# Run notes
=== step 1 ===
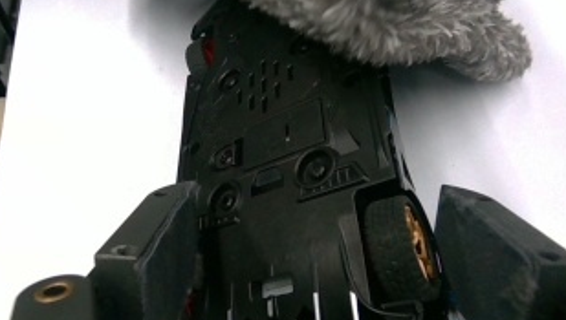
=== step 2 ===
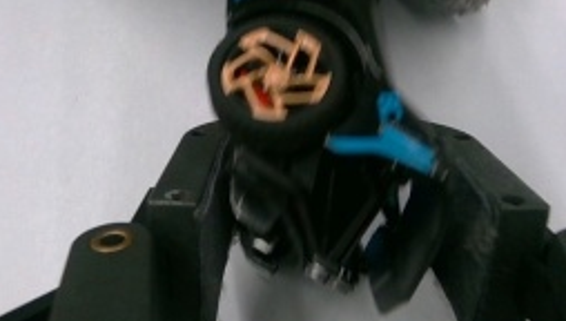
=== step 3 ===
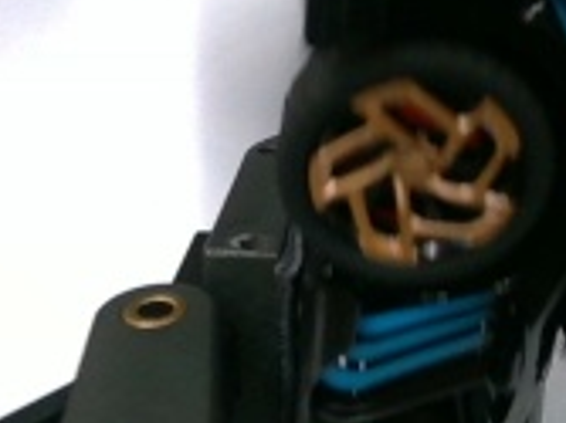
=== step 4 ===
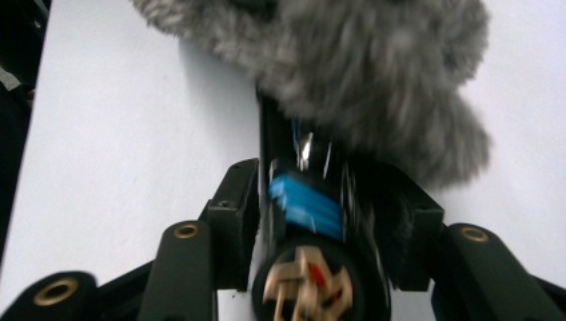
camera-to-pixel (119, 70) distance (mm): 157
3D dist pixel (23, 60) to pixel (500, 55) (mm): 506
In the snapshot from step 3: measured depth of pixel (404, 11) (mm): 70
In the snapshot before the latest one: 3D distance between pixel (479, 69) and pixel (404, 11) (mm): 9
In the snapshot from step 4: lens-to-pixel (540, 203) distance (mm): 128
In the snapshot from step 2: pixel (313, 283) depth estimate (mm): 127
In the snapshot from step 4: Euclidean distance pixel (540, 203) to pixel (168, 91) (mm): 184
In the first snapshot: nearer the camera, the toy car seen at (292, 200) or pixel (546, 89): toy car seen at (292, 200)
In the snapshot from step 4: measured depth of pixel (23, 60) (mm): 371
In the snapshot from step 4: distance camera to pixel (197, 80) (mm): 154
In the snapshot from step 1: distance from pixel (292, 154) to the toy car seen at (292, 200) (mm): 12
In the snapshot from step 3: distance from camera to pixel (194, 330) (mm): 69
